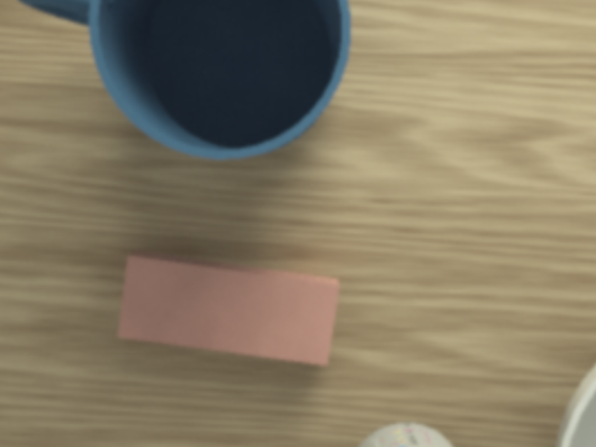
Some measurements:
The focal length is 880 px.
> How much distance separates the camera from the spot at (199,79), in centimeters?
38.1
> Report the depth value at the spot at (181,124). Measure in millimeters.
383
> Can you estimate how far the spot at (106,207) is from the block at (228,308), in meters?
0.071
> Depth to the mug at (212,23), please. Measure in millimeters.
379
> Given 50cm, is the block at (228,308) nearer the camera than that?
yep
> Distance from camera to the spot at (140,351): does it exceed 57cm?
nope
